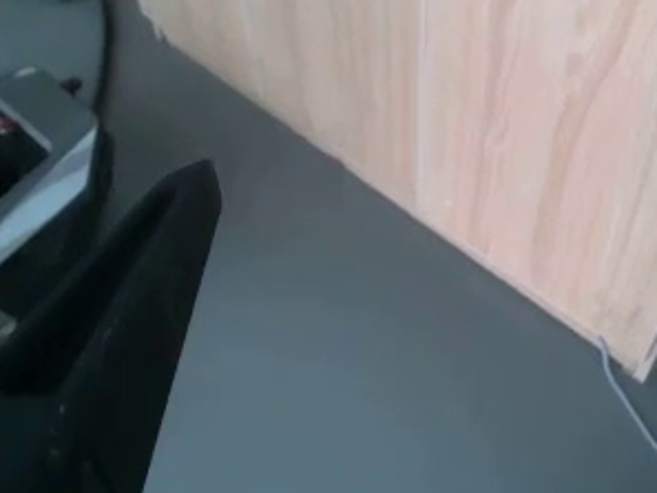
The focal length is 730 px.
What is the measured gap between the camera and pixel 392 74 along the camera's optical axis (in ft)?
3.193

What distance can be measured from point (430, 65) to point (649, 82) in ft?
0.982

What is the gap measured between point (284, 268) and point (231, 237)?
105mm

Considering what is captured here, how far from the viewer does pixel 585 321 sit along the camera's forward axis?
1.001 meters

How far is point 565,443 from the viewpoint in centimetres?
96.1

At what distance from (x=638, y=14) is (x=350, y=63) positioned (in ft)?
1.514

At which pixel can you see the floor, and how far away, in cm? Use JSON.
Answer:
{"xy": [386, 396], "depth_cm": 102.0}

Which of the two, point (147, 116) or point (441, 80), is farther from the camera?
point (147, 116)

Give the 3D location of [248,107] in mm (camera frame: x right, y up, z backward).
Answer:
(-134, 253, -1341)

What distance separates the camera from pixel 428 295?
3.606ft

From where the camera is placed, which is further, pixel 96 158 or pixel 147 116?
pixel 147 116

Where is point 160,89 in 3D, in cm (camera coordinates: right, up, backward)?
(-29.8, 29.1, -138.8)

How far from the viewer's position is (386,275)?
1.123m

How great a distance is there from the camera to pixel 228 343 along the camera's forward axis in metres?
1.093

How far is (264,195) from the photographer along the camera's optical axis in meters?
1.230

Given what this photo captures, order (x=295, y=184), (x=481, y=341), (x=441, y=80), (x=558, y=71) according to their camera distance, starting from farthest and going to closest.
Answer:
(x=295, y=184)
(x=481, y=341)
(x=441, y=80)
(x=558, y=71)

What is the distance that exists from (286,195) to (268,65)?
0.214 metres

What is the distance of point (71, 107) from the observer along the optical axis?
110.3 cm
